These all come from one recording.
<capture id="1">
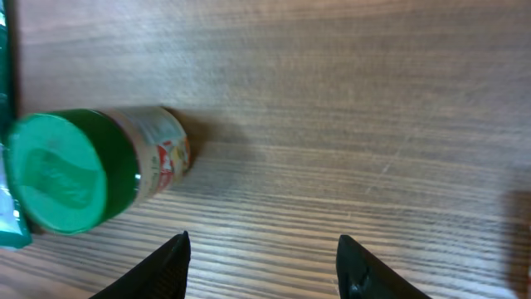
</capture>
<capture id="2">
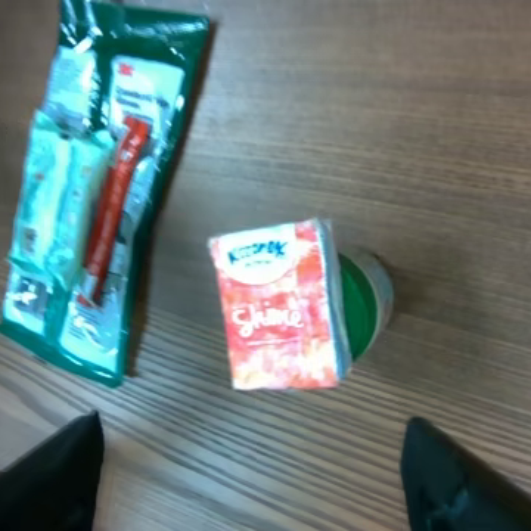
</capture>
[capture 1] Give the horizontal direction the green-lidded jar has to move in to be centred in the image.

right

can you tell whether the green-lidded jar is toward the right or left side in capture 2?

right

